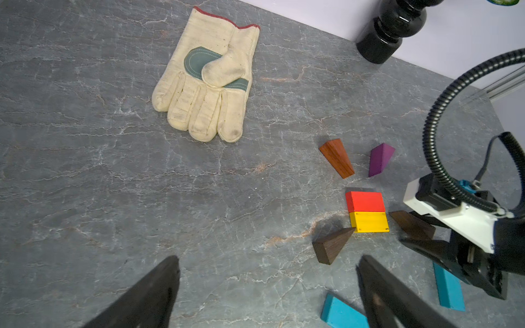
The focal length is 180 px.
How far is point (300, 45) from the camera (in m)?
0.41
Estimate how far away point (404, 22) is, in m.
0.38
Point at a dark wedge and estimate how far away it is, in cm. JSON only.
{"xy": [332, 246], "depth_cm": 24.1}
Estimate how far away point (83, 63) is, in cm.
27.0
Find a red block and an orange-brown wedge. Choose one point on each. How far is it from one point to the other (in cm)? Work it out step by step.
Red block: at (365, 201), depth ~ 29.5 cm
Orange-brown wedge: at (337, 158), depth ~ 30.3 cm
Offset in the image plane ~ 7.7 cm
Depth offset = 30.3 - 29.5 = 0.8 cm
Distance = sqrt(offset in the image plane**2 + depth offset**2) = sqrt(7.7**2 + 0.8**2) = 7.7 cm
